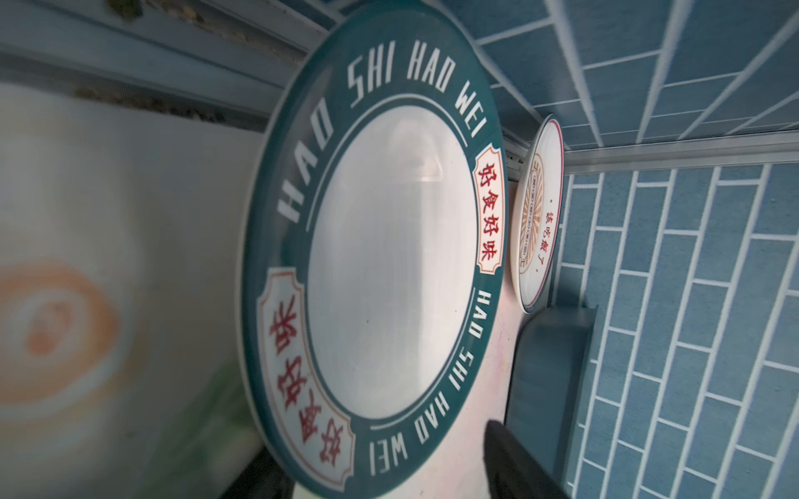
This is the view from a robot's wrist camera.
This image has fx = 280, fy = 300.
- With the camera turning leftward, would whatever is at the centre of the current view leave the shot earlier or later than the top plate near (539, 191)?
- later
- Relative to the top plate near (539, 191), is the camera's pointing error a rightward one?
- no
